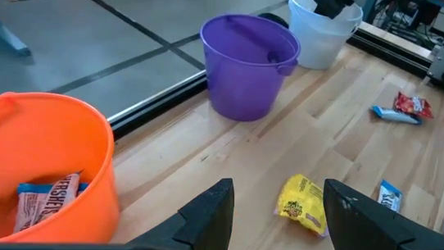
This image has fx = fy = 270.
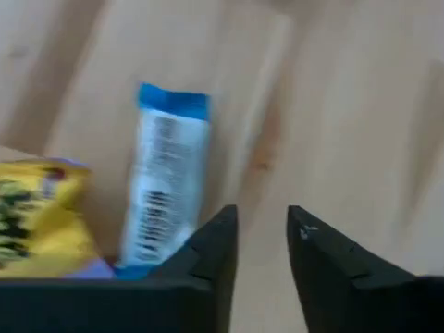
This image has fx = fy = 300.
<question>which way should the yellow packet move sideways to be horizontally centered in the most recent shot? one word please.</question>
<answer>right</answer>
